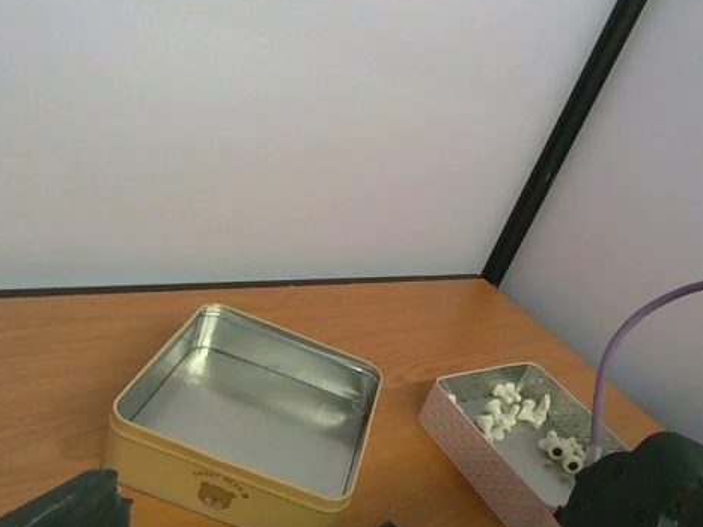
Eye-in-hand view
Need the farther of the spot at pixel (654, 30) and the spot at pixel (365, 332) from the camera. Answer in a sentence.
Of the spot at pixel (654, 30) and the spot at pixel (365, 332), the one with the larger depth is the spot at pixel (654, 30).
Need the farther of the spot at pixel (44, 223) and the spot at pixel (363, 259) from the camera. Answer in a sentence.
Of the spot at pixel (44, 223) and the spot at pixel (363, 259), the one with the larger depth is the spot at pixel (363, 259).
Need the farther of the spot at pixel (71, 328) and the spot at pixel (309, 68) from the camera. Answer in a sentence.
Of the spot at pixel (71, 328) and the spot at pixel (309, 68), the one with the larger depth is the spot at pixel (309, 68).
How far is the spot at pixel (309, 68) located from the spot at pixel (71, 328) (centimetres)? A rough figure will do. Answer in a sentence.
The actual distance between the spot at pixel (309, 68) and the spot at pixel (71, 328) is close to 36cm.
Measure how far the spot at pixel (363, 259) and the spot at pixel (654, 30) are from each other. Use centimetres. A rough figure will do. Answer in a sentence.
The distance from the spot at pixel (363, 259) to the spot at pixel (654, 30) is 54cm.
